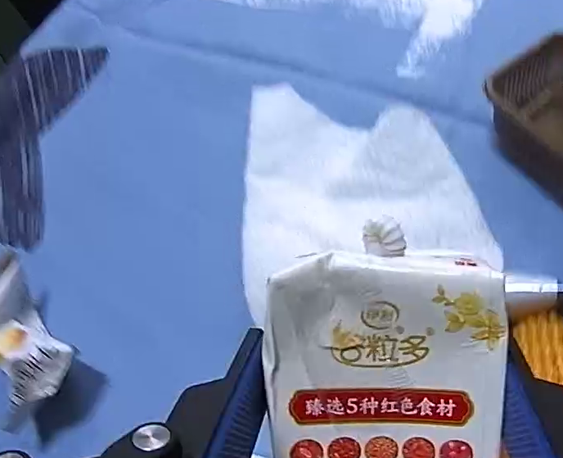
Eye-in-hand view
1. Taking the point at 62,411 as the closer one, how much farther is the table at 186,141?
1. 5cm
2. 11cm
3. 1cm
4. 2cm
1.
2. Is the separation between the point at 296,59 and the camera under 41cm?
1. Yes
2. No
1.
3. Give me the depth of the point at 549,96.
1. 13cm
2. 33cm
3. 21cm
3.
